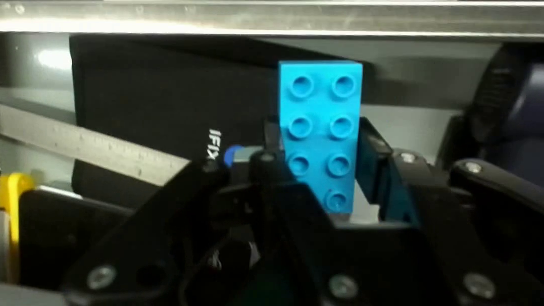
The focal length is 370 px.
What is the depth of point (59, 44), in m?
0.314
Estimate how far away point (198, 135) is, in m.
0.278
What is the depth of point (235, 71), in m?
0.264
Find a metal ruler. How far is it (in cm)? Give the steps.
Position in the image: (113, 153)
Edges: (74, 158), (83, 128)
Size in pixels = √((83 - 74)² + (158 - 128)²) = 31 px
Physical size ≈ 2.6 cm
Distance from the camera = focal length × physical size / size in pixels = 370 × 2.6 / 31 = 31.0 cm
